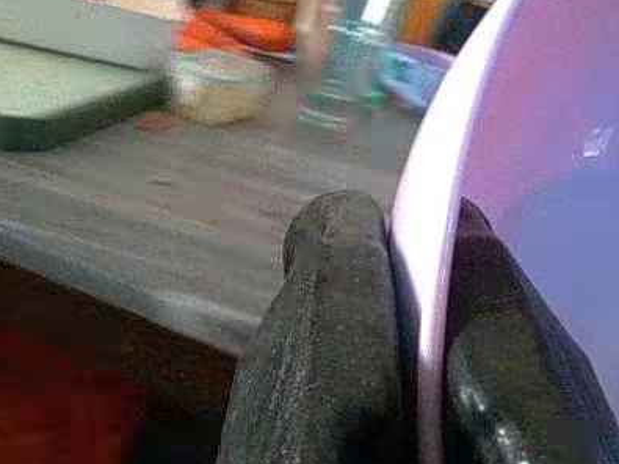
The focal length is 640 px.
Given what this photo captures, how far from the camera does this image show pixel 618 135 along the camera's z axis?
0.433 ft

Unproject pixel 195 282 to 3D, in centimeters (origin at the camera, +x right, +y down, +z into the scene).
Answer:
(-5.6, 2.4, 31.6)

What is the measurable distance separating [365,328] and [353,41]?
1.767 feet

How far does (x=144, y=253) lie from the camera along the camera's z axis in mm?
328

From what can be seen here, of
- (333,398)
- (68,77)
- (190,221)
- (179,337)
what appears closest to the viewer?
(333,398)

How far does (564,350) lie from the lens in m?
0.062

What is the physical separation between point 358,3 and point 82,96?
254 mm

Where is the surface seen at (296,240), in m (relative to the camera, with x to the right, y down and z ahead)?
(-0.002, 0.001, 0.080)

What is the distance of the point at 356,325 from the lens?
6.3cm

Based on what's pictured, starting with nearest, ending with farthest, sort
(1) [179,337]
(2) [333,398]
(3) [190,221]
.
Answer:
(2) [333,398] < (1) [179,337] < (3) [190,221]

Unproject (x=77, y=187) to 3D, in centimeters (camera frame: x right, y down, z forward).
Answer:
(-13.3, -2.6, 36.8)

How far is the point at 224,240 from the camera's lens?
362mm

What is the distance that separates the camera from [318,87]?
59.4 cm

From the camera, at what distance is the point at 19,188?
34.8cm

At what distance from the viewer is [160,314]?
29.9cm

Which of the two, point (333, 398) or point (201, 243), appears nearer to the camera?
point (333, 398)

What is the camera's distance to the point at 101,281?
30.3 centimetres

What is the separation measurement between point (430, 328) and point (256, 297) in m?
0.260

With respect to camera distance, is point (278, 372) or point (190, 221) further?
point (190, 221)

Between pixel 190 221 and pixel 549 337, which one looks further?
pixel 190 221

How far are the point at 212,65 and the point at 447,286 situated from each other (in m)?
0.489

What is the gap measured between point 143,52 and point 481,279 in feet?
1.678

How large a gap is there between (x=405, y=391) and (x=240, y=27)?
31.90 inches
